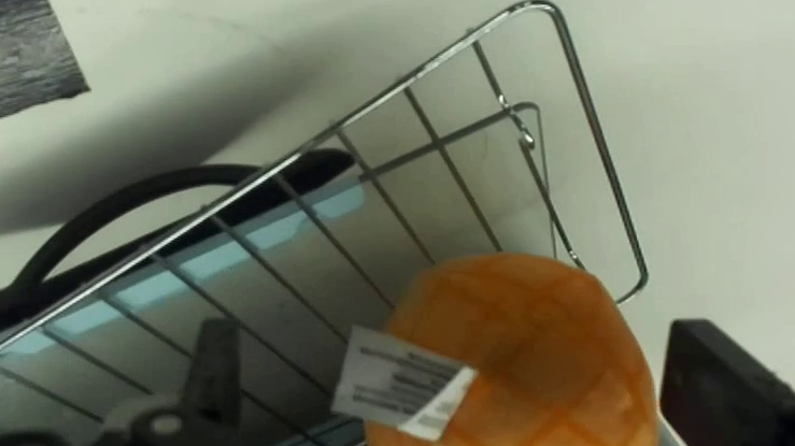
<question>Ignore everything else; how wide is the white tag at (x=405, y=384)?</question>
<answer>around 0.8 inches</answer>
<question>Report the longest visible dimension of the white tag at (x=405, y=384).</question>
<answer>around 1.1 inches</answer>
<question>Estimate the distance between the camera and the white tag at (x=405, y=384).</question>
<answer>around 7.0 inches</answer>
